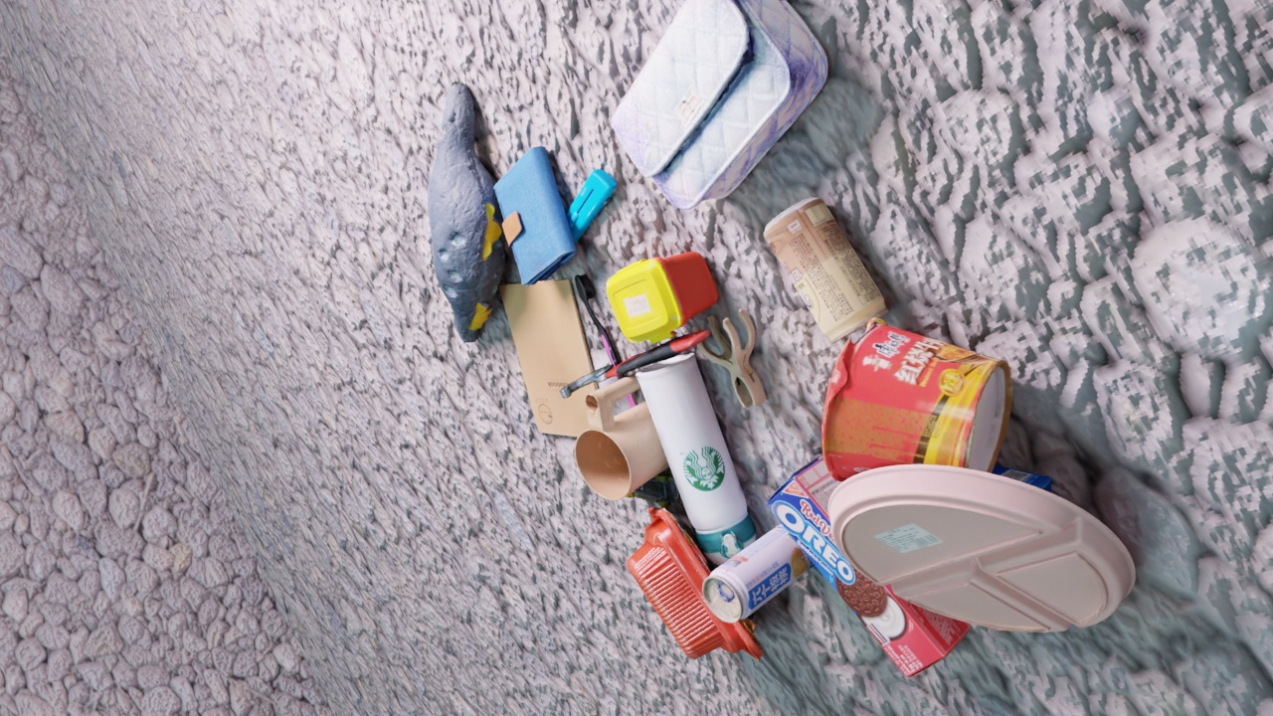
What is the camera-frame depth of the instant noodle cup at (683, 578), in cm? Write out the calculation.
Edges: (649, 508), (757, 659)
Physical size parallel to the image plane ≈ 20.4 cm
Size in pixels = √((757 - 649)² + (659 - 508)²) = 186 px
Focal length ≈ 910 px
Depth = focal length · physical size / size in pixels = 910 · 20.4 / 186 = 99.8 cm
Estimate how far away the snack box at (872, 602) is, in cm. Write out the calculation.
Edges: (786, 480), (943, 658)
Physical size parallel to the image plane ≈ 22.3 cm
Size in pixels = √((943 - 786)² + (658 - 480)²) = 237 px
Depth = focal length · physical size / size in pixels = 910 · 22.3 / 237 = 85.6 cm
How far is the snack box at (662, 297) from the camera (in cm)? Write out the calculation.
Edges: (614, 316), (711, 275)
Physical size parallel to the image plane ≈ 10.6 cm
Size in pixels = √((711 - 614)² + (316 - 275)²) = 105 px
Depth = focal length · physical size / size in pixels = 910 · 10.6 / 105 = 91.9 cm
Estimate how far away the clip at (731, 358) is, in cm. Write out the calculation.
Edges: (740, 309), (753, 406)
Physical size parallel to the image plane ≈ 9.6 cm
Size in pixels = √((753 - 740)² + (406 - 309)²) = 98 px
Depth = focal length · physical size / size in pixels = 910 · 9.6 / 98 = 89.1 cm
